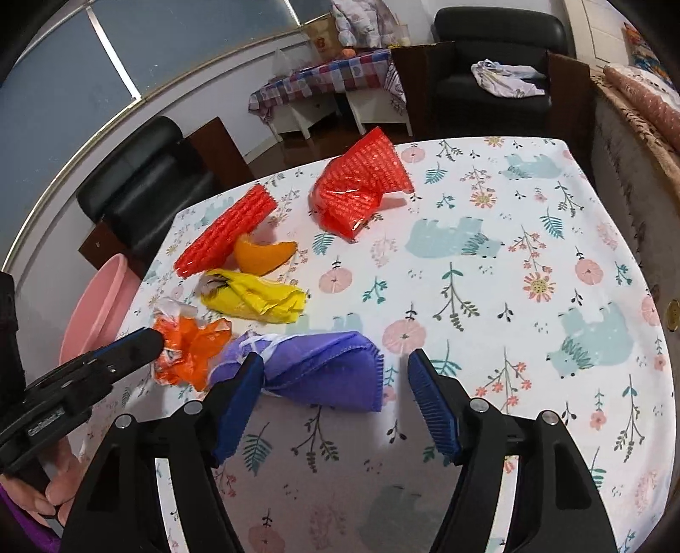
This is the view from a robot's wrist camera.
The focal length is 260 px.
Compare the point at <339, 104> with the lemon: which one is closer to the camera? Not visible.
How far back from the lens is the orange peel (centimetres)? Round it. 19
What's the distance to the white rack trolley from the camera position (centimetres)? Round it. No white rack trolley in this image.
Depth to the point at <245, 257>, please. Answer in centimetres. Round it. 19
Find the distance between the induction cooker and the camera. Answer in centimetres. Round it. No induction cooker in this image.
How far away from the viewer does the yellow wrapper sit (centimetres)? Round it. 15
